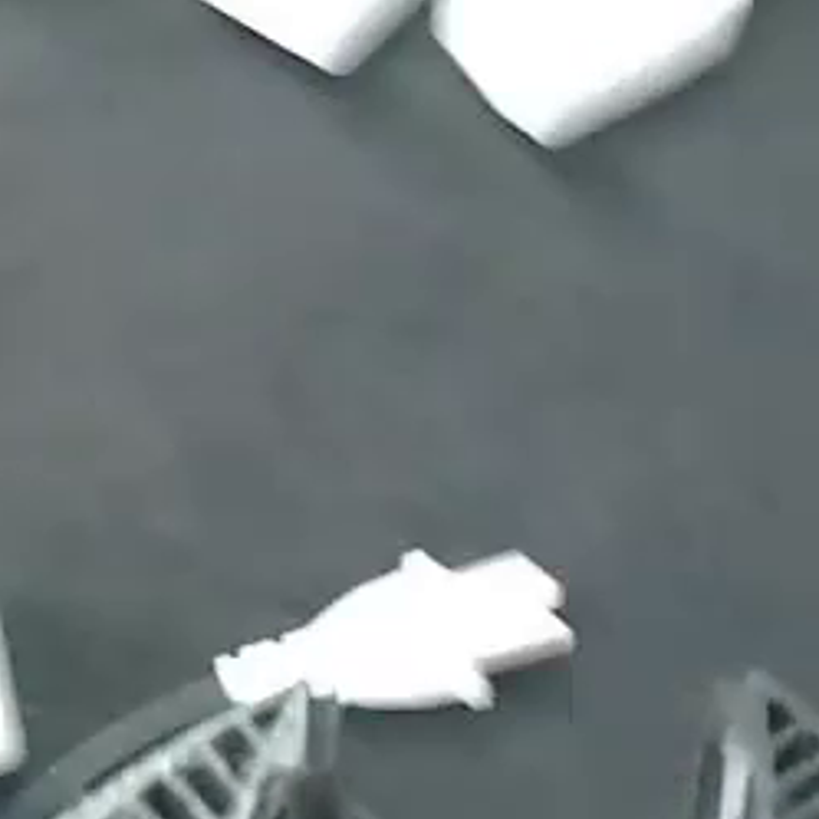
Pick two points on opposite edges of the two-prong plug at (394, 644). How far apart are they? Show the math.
Real size ≈ 2.3 cm
Edge pixels: (394, 570), (394, 708)
Apparent size = 708 − 570 = 138 px
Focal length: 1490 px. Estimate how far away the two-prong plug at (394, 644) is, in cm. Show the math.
Depth = focal length × real size / apparent size = 1490 × 2.3 / 138 = 24.8 cm
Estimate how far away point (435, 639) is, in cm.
24.1
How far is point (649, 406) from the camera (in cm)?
26.1
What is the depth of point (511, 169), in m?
0.276
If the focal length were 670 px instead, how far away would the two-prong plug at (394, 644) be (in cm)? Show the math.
Depth = focal length × real size / apparent size = 670 × 2.3 / 138 = 11.2 cm
